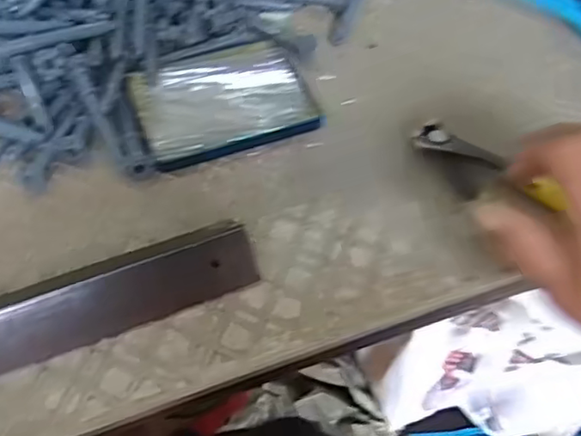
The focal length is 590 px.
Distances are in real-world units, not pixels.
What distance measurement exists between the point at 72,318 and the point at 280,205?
0.15 m

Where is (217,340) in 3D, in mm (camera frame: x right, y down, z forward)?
(-43, 70, 338)

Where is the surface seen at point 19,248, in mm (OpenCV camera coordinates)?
(-173, 20, 354)

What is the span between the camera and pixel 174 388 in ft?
1.05

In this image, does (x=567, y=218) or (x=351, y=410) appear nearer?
(x=567, y=218)

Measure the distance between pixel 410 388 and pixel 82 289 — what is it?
0.59m

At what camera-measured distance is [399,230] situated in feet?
1.30

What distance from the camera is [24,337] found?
0.31m

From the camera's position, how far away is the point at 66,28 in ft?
1.34

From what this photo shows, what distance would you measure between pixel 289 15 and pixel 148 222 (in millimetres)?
224

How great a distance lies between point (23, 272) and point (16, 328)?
0.05m

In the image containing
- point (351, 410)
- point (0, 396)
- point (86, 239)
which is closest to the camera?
point (0, 396)

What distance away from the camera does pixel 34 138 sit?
1.264 feet

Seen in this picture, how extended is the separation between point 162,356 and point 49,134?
6.97 inches

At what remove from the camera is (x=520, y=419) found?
2.886 feet

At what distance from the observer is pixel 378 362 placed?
2.737 feet

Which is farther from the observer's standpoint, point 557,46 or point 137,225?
point 557,46

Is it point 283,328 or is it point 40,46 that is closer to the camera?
point 283,328

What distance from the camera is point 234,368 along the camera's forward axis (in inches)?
13.04

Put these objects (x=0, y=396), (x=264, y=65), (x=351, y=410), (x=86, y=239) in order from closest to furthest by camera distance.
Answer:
1. (x=0, y=396)
2. (x=86, y=239)
3. (x=264, y=65)
4. (x=351, y=410)

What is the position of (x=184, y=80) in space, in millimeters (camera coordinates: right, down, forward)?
(-84, -108, 453)

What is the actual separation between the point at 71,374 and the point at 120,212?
113 mm

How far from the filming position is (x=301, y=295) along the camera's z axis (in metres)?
0.37
